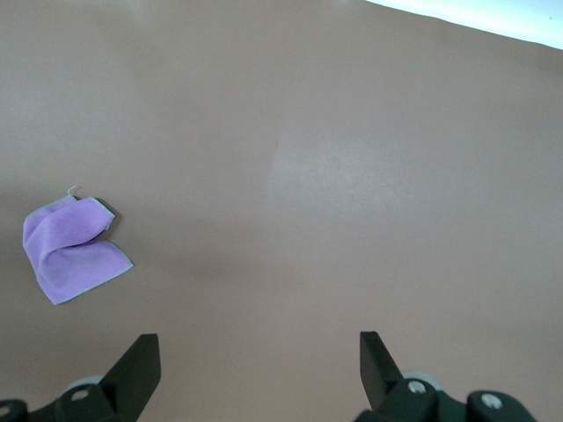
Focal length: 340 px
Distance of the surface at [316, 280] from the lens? Roughly 0.623 meters from the viewpoint.
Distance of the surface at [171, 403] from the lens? Roughly 0.630 meters from the viewpoint.
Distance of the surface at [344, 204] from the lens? Roughly 0.616 meters from the viewpoint.
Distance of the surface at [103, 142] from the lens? Roughly 0.602 meters from the viewpoint.
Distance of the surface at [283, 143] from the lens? Roughly 0.608 meters from the viewpoint.
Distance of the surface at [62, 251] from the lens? Roughly 0.585 meters from the viewpoint.
